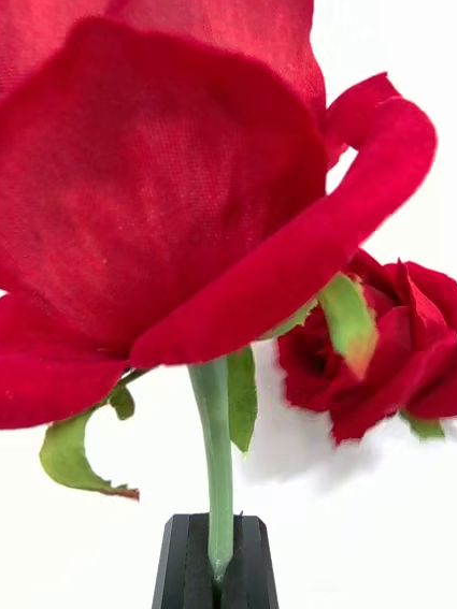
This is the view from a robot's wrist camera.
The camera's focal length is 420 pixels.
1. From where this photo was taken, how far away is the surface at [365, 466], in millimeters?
199 millimeters
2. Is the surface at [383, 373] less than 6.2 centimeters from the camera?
no
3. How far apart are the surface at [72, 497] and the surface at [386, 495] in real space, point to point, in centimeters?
14 centimeters
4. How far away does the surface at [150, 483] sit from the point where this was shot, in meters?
0.18 meters
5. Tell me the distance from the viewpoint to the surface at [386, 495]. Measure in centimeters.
20 centimeters
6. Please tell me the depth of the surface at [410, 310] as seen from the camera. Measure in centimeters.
15 centimeters
